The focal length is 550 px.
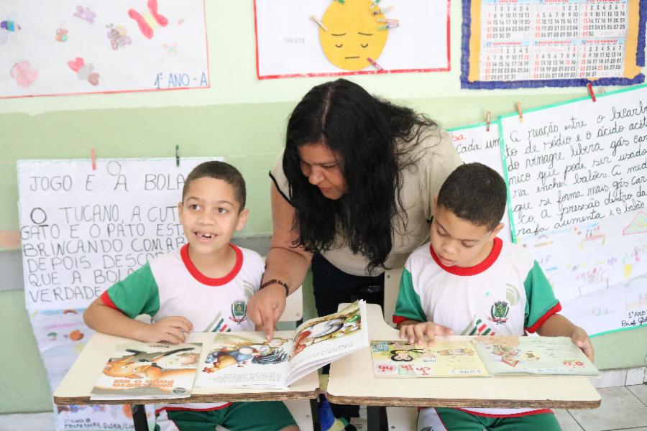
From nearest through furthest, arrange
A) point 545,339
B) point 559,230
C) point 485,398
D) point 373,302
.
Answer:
point 485,398, point 545,339, point 373,302, point 559,230

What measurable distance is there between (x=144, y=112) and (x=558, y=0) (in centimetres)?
170

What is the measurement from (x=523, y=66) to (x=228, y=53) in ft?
3.89

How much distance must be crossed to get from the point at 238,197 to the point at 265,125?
0.59 meters

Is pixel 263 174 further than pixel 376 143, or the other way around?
pixel 263 174

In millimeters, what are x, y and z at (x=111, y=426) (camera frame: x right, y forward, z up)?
(-959, 2471, -956)

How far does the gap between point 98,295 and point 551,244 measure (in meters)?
1.97

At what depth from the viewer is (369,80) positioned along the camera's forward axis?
7.11ft

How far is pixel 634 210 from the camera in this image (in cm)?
244

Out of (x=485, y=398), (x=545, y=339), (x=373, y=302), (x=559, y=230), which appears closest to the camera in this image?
(x=485, y=398)

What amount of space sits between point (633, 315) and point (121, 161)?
2.42m

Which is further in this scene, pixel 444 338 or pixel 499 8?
pixel 499 8

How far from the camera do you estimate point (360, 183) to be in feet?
5.09

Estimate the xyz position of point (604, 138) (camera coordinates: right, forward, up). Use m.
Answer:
(1.20, 2.33, 0.33)

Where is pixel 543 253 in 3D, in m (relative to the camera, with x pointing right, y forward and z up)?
(0.97, 2.41, -0.17)

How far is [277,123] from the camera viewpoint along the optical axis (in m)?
2.21

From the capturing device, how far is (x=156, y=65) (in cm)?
211

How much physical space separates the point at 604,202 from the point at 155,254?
1.96 metres

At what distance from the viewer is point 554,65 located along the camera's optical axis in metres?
2.23

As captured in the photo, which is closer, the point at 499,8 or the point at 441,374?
the point at 441,374

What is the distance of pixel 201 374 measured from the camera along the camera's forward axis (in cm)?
128

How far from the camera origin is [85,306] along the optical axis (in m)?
2.30

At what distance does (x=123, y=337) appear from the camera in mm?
1483
